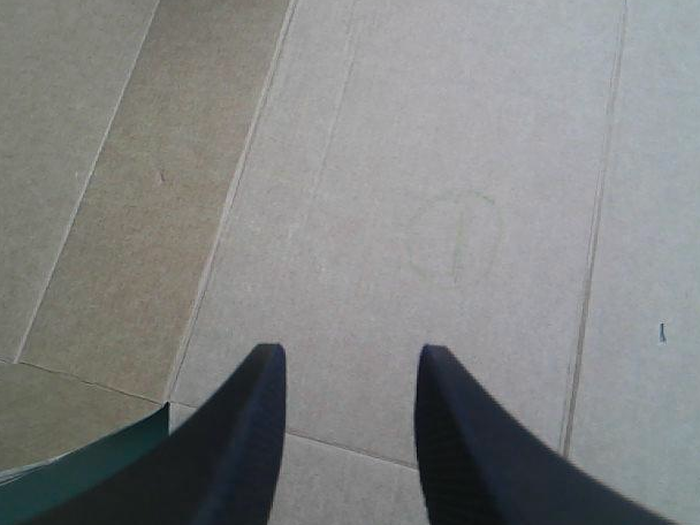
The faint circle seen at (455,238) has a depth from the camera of 29.2 centimeters.
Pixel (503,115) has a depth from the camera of 30.6 centimeters.
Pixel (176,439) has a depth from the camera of 8.3 centimeters.
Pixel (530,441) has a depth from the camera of 8.5 centimeters.
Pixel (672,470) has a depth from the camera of 25.4 centimeters.
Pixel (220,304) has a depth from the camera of 29.8 centimeters.
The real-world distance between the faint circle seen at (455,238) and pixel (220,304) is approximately 12.6 centimeters.
